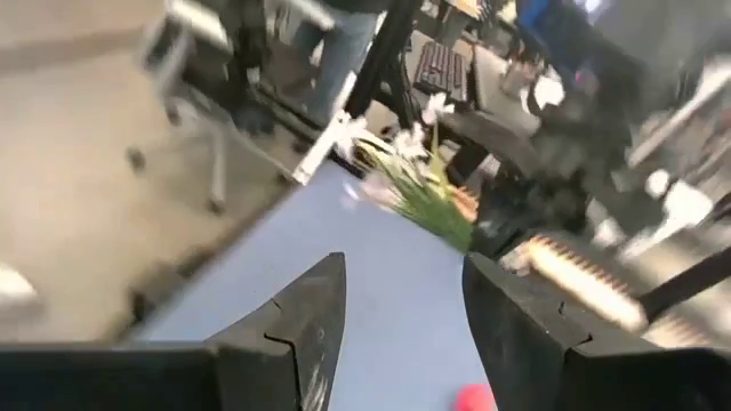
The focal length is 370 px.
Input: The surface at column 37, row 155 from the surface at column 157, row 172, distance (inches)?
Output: approximately 15.9 in
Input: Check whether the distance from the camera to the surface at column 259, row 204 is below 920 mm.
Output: yes
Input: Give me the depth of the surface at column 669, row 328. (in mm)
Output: approximately 2554 mm
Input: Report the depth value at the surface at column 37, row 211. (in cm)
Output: approximately 125.6 cm
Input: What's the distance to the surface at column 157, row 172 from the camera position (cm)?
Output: approximately 158.8 cm
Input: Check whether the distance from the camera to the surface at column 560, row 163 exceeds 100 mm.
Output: yes
